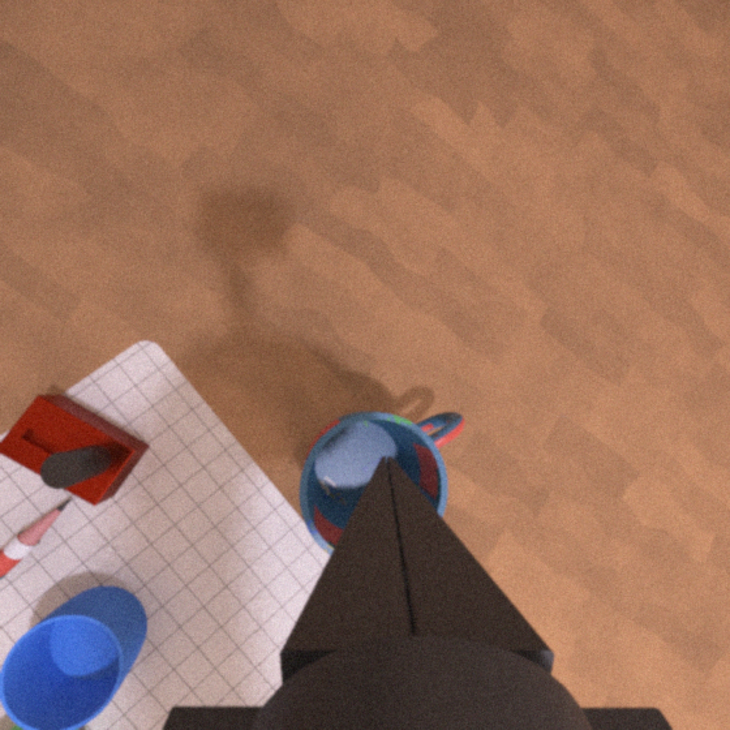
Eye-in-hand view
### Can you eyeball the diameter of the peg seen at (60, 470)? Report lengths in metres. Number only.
0.021

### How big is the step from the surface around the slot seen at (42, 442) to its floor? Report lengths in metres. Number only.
0.004

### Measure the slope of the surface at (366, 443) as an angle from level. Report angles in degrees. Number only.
0

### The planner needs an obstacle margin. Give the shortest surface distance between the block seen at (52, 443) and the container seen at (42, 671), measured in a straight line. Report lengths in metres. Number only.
0.059

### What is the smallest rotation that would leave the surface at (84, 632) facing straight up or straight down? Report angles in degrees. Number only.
0

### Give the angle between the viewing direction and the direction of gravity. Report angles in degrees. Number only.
11

